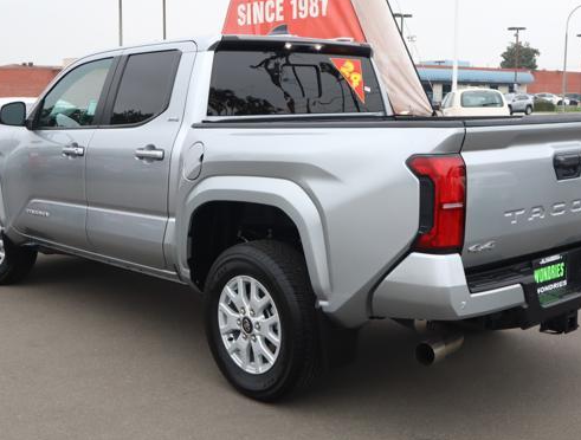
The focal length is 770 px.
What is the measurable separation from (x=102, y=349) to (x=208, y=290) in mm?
1098

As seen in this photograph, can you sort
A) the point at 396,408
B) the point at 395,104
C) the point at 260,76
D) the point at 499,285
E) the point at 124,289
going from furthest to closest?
1. the point at 395,104
2. the point at 124,289
3. the point at 260,76
4. the point at 396,408
5. the point at 499,285

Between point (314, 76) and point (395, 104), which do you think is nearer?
point (314, 76)

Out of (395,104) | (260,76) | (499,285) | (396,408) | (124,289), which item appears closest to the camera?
(499,285)

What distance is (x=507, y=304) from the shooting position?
10.9 feet

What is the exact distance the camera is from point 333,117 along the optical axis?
196 inches

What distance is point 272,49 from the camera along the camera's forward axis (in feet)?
15.8

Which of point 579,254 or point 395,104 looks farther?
point 395,104

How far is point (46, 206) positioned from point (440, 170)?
3356 mm

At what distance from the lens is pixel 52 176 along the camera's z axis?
543 cm

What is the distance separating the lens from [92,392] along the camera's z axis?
13.7 ft

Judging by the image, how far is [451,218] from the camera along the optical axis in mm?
3163

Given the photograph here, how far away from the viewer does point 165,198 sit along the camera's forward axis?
175 inches

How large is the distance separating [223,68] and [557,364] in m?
2.70

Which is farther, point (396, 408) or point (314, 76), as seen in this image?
point (314, 76)

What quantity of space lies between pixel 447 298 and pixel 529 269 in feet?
1.86

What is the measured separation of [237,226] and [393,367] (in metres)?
1.27

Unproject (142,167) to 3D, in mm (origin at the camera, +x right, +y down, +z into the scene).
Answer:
(-891, -317, 4607)

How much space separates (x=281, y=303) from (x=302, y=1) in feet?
23.0

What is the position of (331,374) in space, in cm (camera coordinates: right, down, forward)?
(24, 90, 450)

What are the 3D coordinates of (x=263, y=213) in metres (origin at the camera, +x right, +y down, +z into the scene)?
(-0.15, -0.04, 4.21)

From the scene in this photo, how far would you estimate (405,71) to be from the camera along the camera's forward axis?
28.2 ft

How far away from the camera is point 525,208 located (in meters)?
3.41
